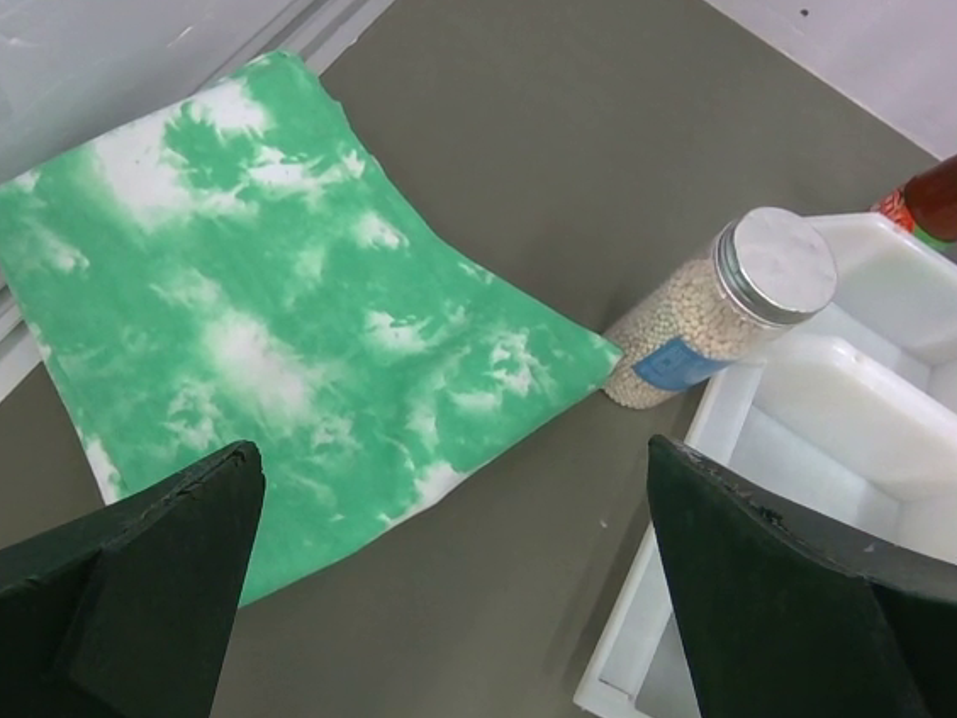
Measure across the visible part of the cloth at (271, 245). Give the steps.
Physical size ≈ 26.2 cm
Endpoints: (197, 97), (407, 517)
Size in pixels = √((407 - 197)² + (517 - 97)²) = 470 px
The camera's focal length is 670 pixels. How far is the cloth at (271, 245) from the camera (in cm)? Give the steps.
Depth = focal length · physical size / size in pixels = 670 · 26.2 / 470 = 37.3 cm
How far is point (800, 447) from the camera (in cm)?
44.8
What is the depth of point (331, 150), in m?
0.387
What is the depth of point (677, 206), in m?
0.500
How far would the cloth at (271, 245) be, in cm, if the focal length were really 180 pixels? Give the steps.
Depth = focal length · physical size / size in pixels = 180 · 26.2 / 470 = 10.0 cm
